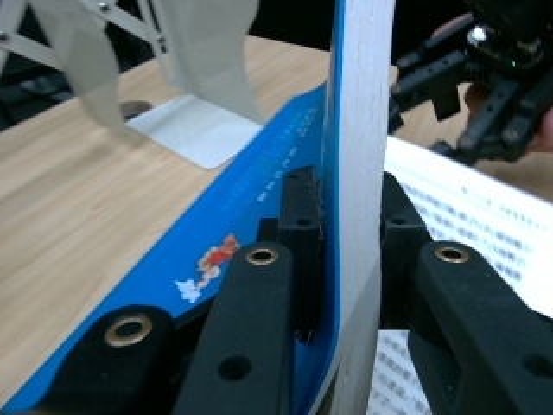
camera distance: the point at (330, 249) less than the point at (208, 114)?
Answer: yes
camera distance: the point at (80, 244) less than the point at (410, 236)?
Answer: no
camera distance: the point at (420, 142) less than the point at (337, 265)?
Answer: no
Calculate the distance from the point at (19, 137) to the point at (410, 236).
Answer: ~0.443 m
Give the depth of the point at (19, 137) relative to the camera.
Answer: ~0.406 m
